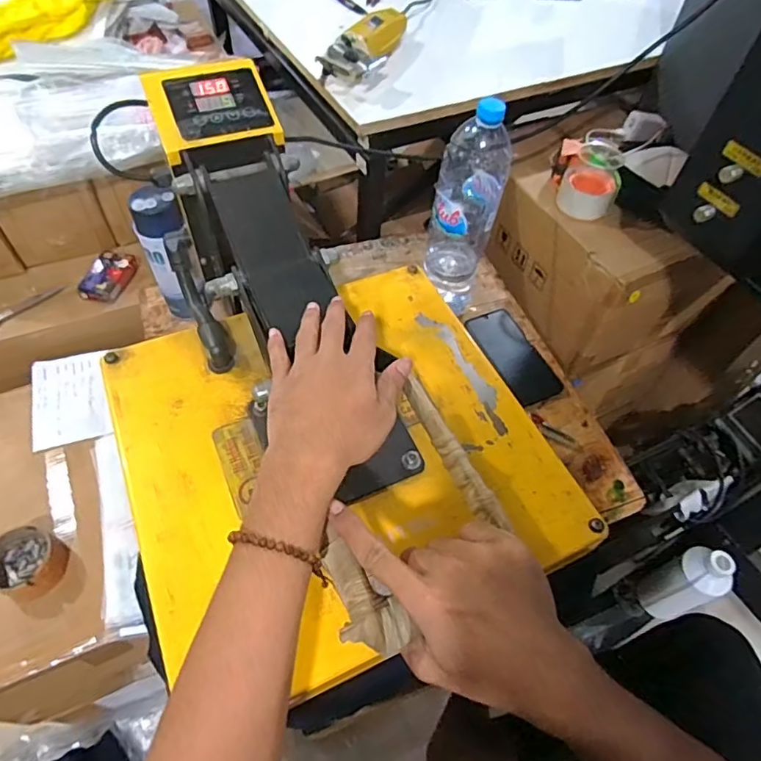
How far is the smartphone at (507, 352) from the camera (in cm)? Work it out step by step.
Edges: (480, 314), (545, 401)
True size across the view ≈ 16.3 cm
Size in the image = √((545 − 480)² + (401 − 314)²) = 109 px
Focal length ≈ 530 px
Distance = focal length × true size / size in the image = 530 × 16.3 / 109 = 79.3 cm
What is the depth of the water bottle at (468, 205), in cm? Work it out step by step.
Edges: (500, 98), (441, 294)
True size across the view ≈ 28.3 cm
Size in the image = √((500 − 441)² + (294 − 98)²) = 205 px
Distance = focal length × true size / size in the image = 530 × 28.3 / 205 = 73.2 cm
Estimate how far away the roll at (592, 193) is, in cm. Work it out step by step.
Edges: (559, 185), (614, 201)
True size across the view ≈ 9.0 cm
Size in the image = √((614 − 559)² + (201 − 185)²) = 57 px
Distance = focal length × true size / size in the image = 530 × 9.0 / 57 = 83.7 cm
